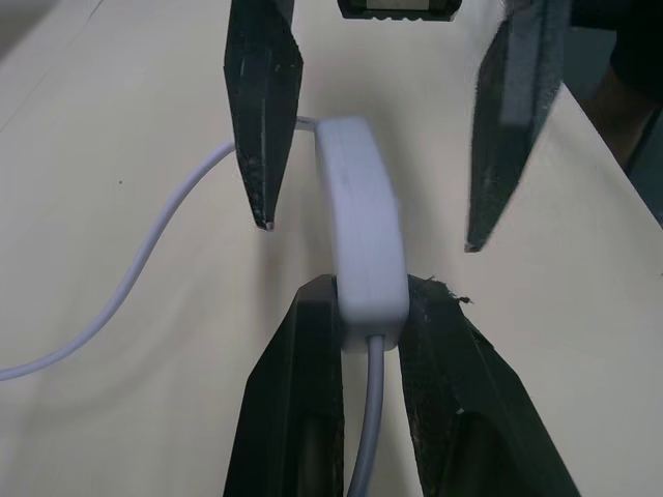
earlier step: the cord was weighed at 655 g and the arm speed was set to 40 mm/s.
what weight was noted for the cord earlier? the cord was noted at 655 g.
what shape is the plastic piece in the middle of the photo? it's a long, narrow block, roughly a rectangular bar.
the depth at the small white oblong plastic switch seen at <357, 211> in centimetres? about 8.3 centimeters
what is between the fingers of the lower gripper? a white plastic piece with a cord attached is between the lower gripper's fingers.
what depth is point <227, 316> at
Report lengths in centimetres. about 17.9 centimeters
Based on this photo, what's the distance between the small white oblong plastic switch seen at <357, 211> and point <227, 316> in centimetres? about 11.4 centimeters
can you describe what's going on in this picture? two black grippers are over a pale, flat surface. the lower one has its fingers on either side of a white plastic piece with a thin cord coming out of both ends, while the upper one is open around the far part of it.
does point <35, 461> sit closer to the lens than point <309, 311> does no
